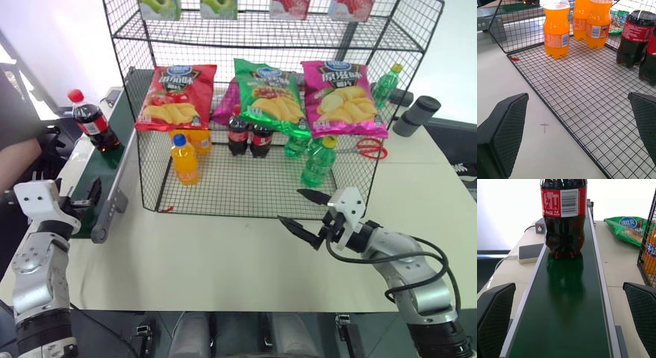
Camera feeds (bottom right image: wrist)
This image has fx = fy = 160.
estimated 3D distance, the spot at pixel (643,293) to the spot at pixel (580,208) (inches): 6.6
farther object (the spot at pixel (643,293) | the spot at pixel (564,353)): spot at pixel (564,353)
the spot at pixel (487,303) range from camera (inches): 2.6
depth at the spot at pixel (641,286) (inches): 3.5
